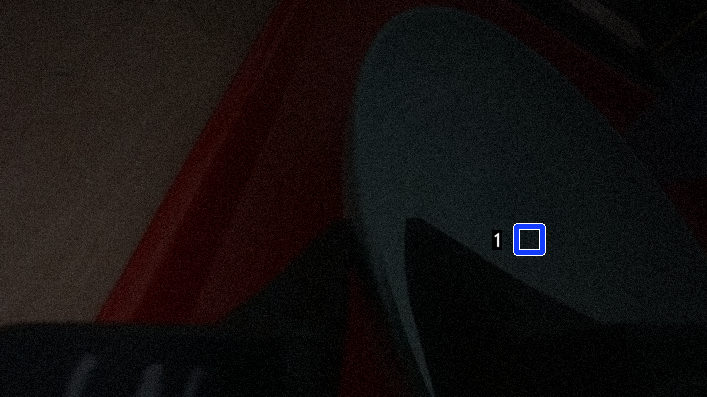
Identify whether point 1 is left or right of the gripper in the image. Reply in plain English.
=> Right, judging by the image.
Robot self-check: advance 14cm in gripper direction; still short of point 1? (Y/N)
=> N
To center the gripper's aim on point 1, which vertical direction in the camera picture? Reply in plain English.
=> Down, toward point 1.
